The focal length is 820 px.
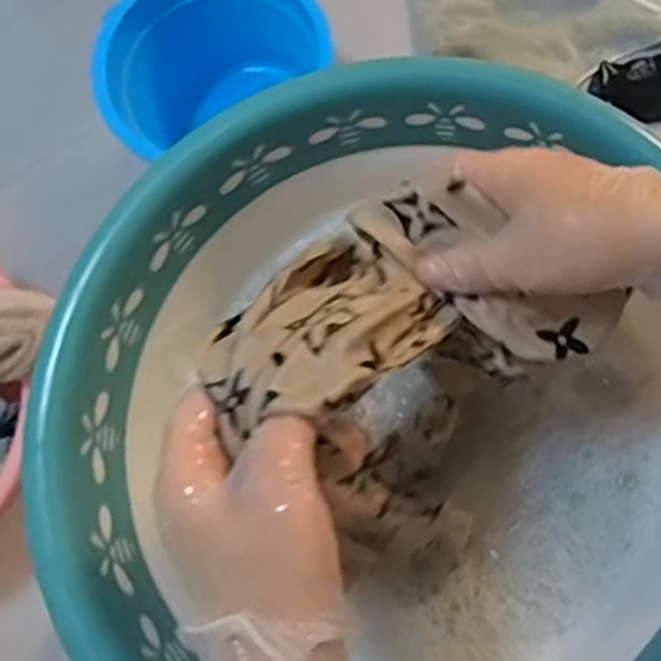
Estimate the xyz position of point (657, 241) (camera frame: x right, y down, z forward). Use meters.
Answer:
(0.125, -0.034, 0.299)

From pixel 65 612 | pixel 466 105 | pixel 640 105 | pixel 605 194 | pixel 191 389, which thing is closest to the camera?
pixel 605 194

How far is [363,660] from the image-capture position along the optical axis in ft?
1.510

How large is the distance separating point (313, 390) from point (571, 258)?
11.3 cm

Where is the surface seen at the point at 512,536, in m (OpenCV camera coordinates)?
(0.107, 0.119, 0.479)

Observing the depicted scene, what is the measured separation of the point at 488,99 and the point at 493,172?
11.2 centimetres

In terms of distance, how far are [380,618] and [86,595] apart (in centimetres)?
15.6

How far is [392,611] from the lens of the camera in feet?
1.548

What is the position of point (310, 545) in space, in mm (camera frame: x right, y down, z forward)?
(-5, 74, 299)

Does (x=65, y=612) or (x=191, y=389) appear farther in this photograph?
(x=65, y=612)

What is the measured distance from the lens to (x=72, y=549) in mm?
413

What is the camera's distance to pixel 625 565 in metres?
0.462

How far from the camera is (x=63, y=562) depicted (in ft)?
1.341

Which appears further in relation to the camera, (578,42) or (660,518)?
(578,42)

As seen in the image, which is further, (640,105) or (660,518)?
(640,105)

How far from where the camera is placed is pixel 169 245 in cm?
46.8

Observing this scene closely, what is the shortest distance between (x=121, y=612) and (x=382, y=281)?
19.9 centimetres

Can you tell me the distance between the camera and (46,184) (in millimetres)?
921

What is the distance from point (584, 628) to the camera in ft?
1.508

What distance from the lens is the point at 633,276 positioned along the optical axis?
310 millimetres

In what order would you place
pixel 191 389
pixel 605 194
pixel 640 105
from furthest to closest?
pixel 640 105, pixel 191 389, pixel 605 194

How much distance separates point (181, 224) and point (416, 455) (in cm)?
18.4

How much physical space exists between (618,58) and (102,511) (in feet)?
2.213
